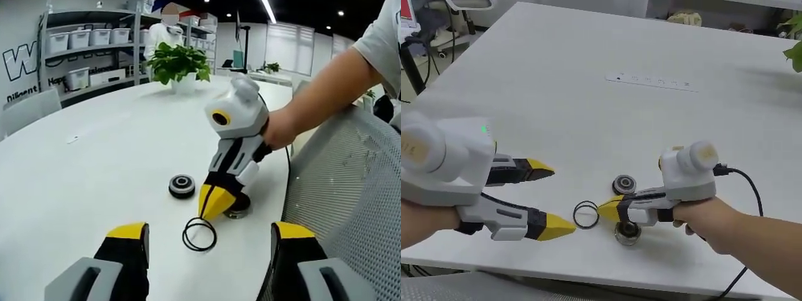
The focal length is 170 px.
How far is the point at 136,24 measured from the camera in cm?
190.4

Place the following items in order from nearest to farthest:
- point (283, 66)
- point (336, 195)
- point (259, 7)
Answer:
point (336, 195) → point (259, 7) → point (283, 66)

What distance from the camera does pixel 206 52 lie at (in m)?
4.084

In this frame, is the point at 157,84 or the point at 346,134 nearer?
the point at 346,134

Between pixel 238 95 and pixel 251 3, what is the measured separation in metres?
5.391

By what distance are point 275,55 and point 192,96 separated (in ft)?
16.773

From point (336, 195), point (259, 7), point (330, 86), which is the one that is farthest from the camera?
point (259, 7)

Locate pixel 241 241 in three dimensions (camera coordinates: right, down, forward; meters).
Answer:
(0.051, 0.118, 0.195)

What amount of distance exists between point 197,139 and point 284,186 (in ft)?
0.803

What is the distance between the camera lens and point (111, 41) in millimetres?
1762

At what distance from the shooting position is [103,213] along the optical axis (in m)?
0.221

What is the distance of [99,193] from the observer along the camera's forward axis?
25.8cm

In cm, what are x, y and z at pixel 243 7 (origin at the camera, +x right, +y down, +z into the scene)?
(121.2, -438.3, 372.5)

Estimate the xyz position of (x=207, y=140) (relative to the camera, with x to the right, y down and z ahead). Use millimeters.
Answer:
(18, -24, 435)

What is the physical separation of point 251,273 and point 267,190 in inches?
6.20

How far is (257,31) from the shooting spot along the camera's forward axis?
4.414 meters

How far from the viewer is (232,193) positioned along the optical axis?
205mm

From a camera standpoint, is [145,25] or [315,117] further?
[145,25]

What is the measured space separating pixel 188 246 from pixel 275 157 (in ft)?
0.933

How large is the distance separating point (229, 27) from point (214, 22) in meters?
1.060

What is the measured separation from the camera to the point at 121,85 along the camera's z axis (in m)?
2.583

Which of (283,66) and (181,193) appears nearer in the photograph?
(181,193)

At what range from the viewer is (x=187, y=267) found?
16.3 cm
